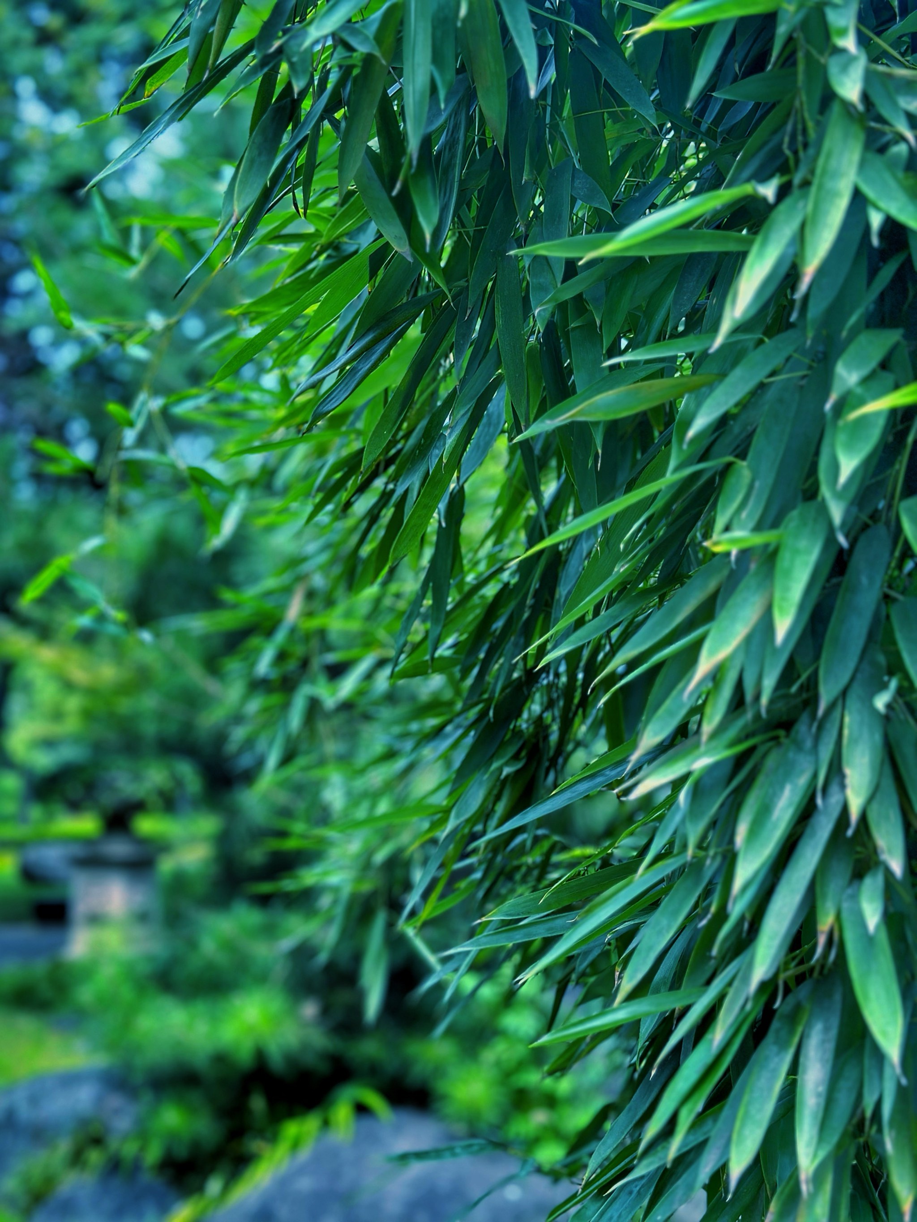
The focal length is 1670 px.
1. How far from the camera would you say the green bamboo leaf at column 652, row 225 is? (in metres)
About 0.723 m from the camera.
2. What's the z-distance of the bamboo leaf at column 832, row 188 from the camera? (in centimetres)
70.7 cm from the camera.
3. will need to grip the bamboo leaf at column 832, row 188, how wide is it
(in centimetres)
Looks like 1.7 cm.
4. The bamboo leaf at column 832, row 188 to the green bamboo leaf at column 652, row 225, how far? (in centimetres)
I get 7.7 cm.
